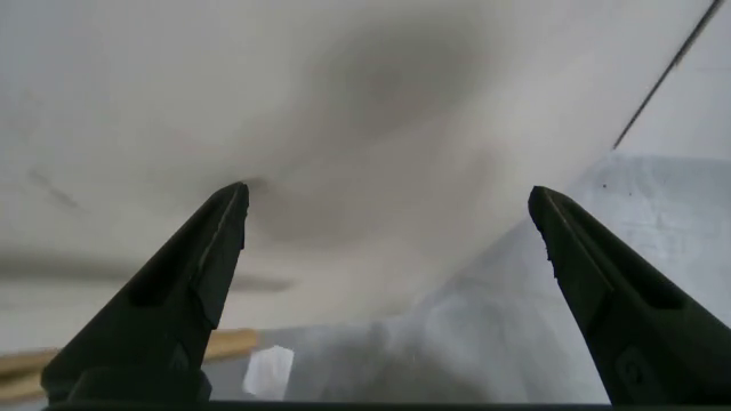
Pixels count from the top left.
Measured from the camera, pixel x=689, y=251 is 22.8 inches away.
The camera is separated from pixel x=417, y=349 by 27.1 inches.
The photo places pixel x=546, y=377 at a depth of 23.7 inches.
